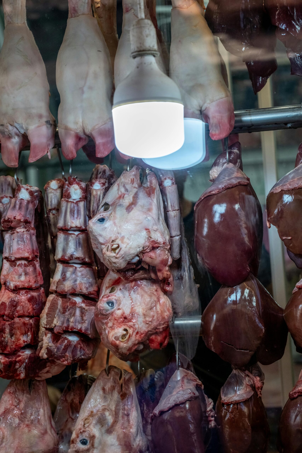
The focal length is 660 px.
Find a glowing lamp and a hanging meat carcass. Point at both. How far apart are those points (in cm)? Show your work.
Glowing lamp: at (147, 103), depth ≈ 103.2 cm
Hanging meat carcass: at (70, 286), depth ≈ 127.0 cm
Difference in the image plane ≈ 34.4 cm
Depth difference = 127.0 - 103.2 = 23.8 cm
Total distance = √(difference in the image plane² + depth difference²) = √(34.4² + 23.8²) = 41.8 cm
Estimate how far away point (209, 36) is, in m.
1.244
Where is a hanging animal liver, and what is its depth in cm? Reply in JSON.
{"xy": [229, 223], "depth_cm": 117.9}
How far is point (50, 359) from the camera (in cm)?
126.9
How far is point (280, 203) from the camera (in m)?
1.157
